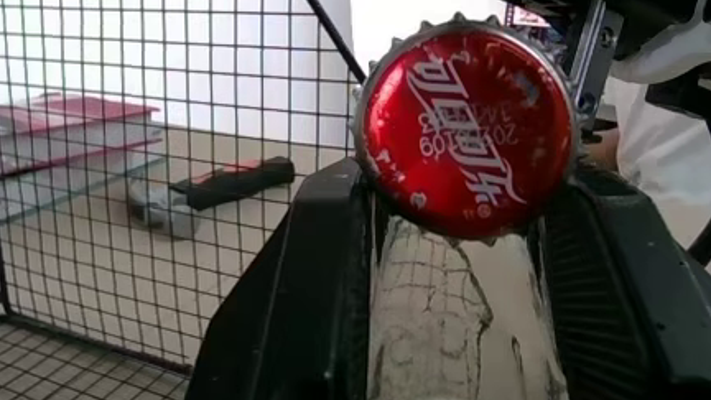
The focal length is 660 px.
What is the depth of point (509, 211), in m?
0.074
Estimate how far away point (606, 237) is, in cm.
6.8
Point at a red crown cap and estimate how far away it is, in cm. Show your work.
Position in the image: (468, 127)
Endpoints: (372, 70), (559, 188)
Span in the image = √((559 - 372)² + (188 - 70)²) = 221 px
True span ≈ 2.6 cm
Depth = focal length × true span / span in the image = 660 × 2.6 / 221 = 7.8 cm
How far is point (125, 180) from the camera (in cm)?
56.8
